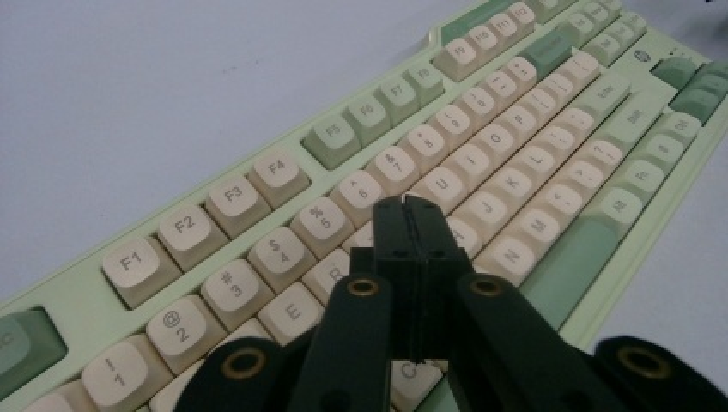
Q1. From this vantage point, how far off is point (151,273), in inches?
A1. 4.7 inches

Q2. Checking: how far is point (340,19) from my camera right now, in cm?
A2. 26.3 centimetres

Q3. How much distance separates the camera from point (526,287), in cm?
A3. 13.5 centimetres

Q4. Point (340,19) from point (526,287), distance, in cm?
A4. 22.0 centimetres

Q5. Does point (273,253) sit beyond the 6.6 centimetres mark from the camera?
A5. Yes

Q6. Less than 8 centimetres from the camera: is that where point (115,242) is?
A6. No

